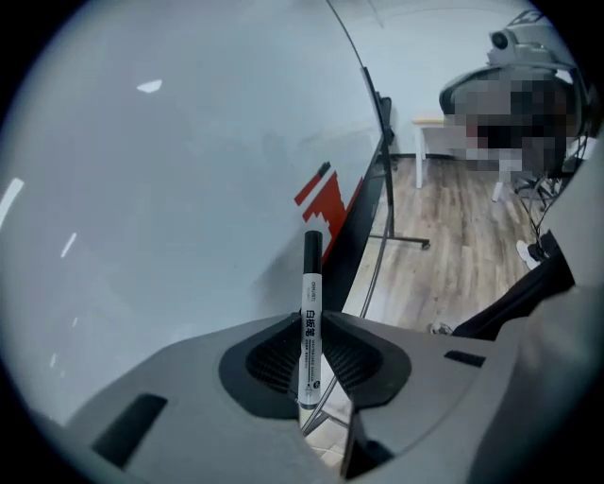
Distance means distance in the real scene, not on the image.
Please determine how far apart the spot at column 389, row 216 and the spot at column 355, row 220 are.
0.749m

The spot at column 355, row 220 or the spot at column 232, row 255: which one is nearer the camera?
the spot at column 232, row 255

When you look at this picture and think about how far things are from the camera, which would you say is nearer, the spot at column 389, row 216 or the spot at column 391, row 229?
the spot at column 389, row 216

